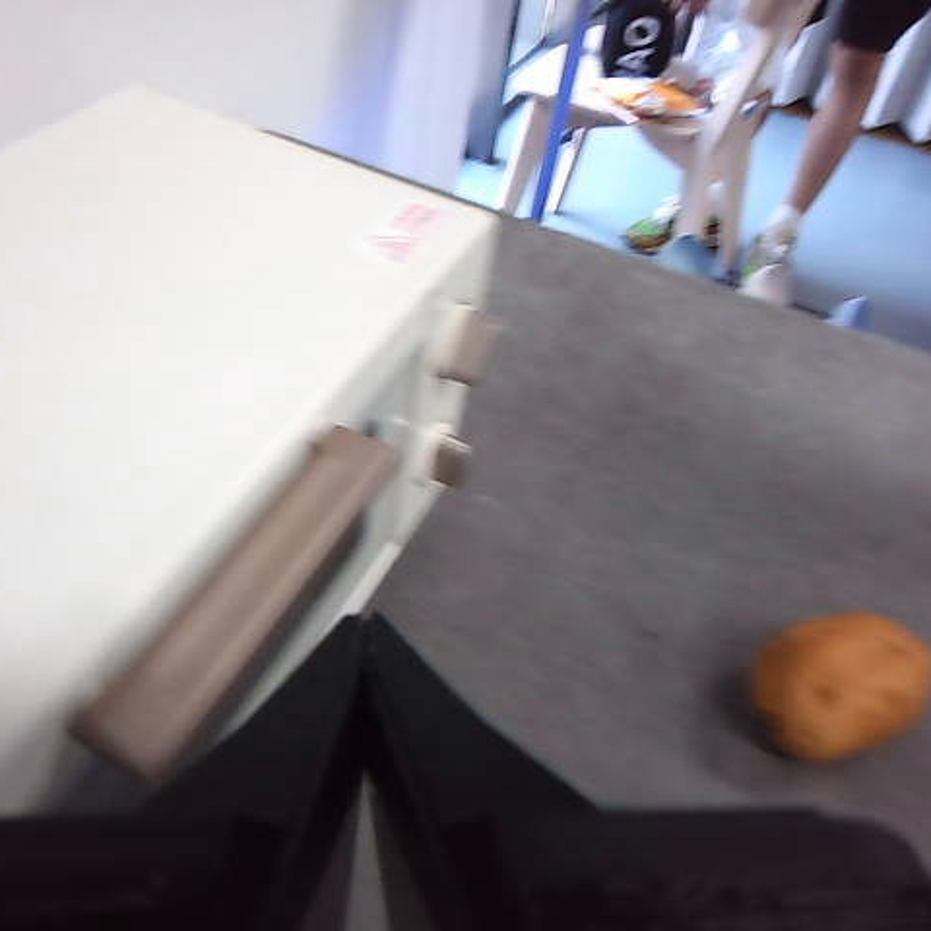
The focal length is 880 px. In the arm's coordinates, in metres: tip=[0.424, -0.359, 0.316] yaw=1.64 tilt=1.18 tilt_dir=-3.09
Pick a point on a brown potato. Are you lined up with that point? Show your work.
Brown potato: at (840, 679)
Spot straight below the gripper: (353, 925)
Gap right in the picture ≈ 0.230 m
Gap up in the picture ≈ 0.162 m
Picture right, in the arm's axes = (cos(yaw), sin(yaw)) = (cos(1.64), sin(1.64)) = (-0.069, 0.998)
Picture up, in the arm's axes = (-sin(yaw), cos(yaw)) = (-0.998, -0.069)
Move = gap right × picture right + gap up × picture up = 0.230 × (-0.069, 0.998) + 0.162 × (-0.998, -0.069) = (-0.178, 0.218) m
Goal = tip + move = (0.424, -0.359) + (-0.178, 0.218) = (0.246, -0.141) m
Distance to move = √((-0.178)² + 0.218²) = 0.281 m
Lined up (within 0.02 m)? 0.281 ≥ 0.02, so no
